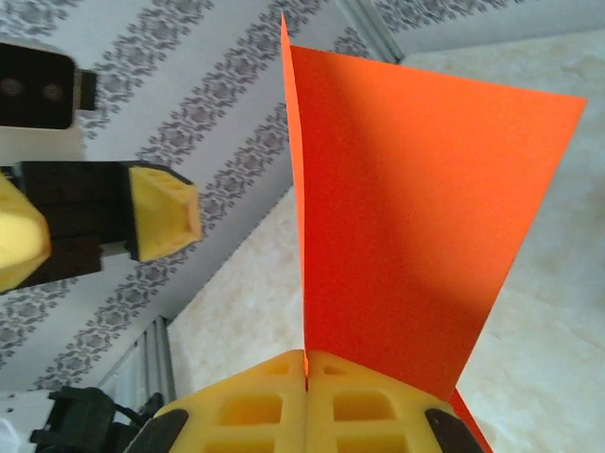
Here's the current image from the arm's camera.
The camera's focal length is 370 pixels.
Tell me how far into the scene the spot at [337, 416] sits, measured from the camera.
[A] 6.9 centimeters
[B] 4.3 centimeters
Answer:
A
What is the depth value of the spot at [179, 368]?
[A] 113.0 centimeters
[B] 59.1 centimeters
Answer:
B
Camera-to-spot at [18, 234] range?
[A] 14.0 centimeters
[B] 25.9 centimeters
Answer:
A
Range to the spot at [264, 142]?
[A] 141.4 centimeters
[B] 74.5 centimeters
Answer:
B
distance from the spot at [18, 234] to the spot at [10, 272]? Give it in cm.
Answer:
1.9 centimeters
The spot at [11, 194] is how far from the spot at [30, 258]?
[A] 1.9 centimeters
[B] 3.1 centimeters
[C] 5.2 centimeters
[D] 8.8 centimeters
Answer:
B
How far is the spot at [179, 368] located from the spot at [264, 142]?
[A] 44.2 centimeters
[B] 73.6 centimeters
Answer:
A
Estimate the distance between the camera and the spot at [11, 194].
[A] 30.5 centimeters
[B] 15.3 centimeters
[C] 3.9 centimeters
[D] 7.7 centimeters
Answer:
B
